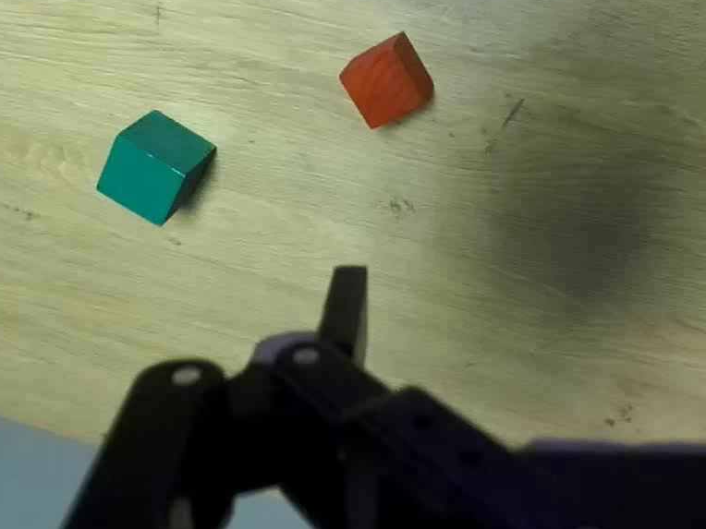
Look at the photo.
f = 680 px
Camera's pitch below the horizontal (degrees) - 54 degrees
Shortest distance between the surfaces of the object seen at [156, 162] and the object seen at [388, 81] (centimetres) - 12 centimeters
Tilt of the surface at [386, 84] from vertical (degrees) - 83 degrees
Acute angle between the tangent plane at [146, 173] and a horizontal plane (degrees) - 2 degrees
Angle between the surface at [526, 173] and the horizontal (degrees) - 0 degrees
